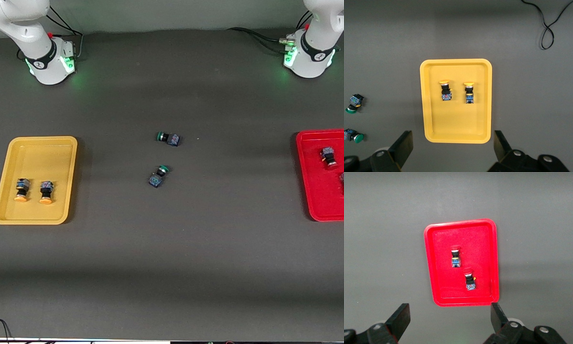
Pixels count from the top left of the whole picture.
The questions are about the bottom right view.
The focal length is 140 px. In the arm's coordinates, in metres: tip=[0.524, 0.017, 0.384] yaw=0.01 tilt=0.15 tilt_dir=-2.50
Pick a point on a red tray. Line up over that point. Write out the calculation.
Red tray: pixel (430, 265)
Where the gripper would land: (469, 258)
Error right in the image: about -0.153 m
Error up in the image: about -0.024 m
Image right, in the arm's axes = (cos(yaw), sin(yaw)) = (cos(0.01), sin(0.01)) = (1.000, 0.010)
Image up, in the arm's axes = (-sin(yaw), cos(yaw)) = (-0.010, 1.000)
Move = error right * image right + error up * image up = -0.153 * (1.000, 0.010) + (-0.024) * (-0.010, 1.000) = (-0.153, -0.026) m
Target = tip + move = (0.524, 0.017) + (-0.153, -0.026) = (0.371, -0.009) m
Distance to move = sqrt((-0.153)^2 + (-0.026)^2) = 0.155 m
Lined up before the move (within 0.02 m)? 0.155 >= 0.02, so no
